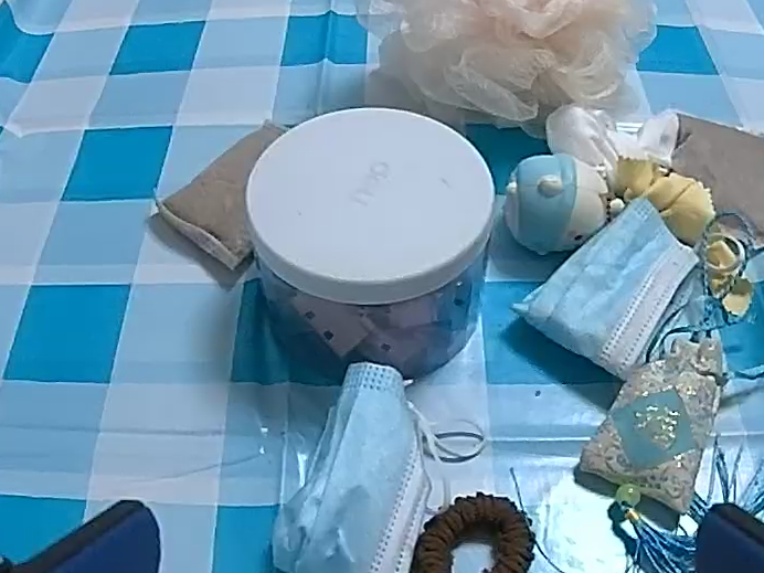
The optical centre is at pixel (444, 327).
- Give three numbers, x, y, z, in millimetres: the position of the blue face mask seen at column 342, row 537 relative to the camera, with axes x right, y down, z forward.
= (-30, 77, 277)
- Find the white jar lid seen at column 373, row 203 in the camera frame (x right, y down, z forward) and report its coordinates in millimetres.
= (-21, -43, 315)
